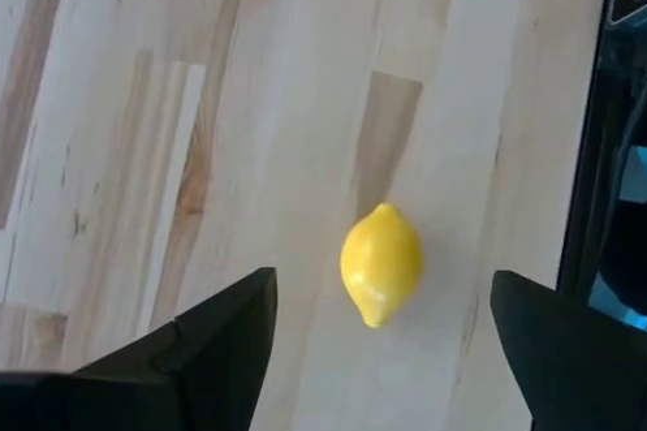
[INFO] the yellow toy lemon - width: 1.8 inches
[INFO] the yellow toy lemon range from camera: 8.2 inches
